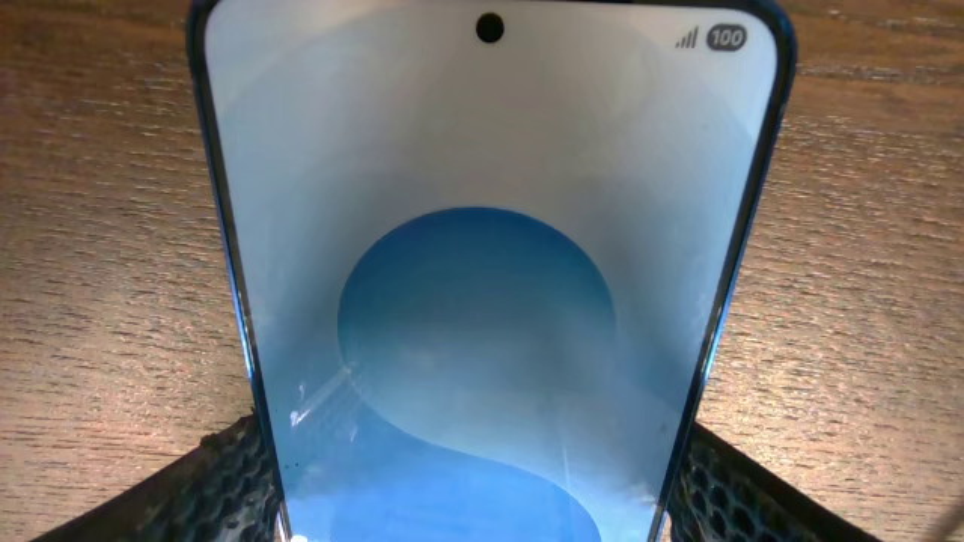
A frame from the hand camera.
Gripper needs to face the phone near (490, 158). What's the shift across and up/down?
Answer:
right: 0.2 cm, up: 5.7 cm
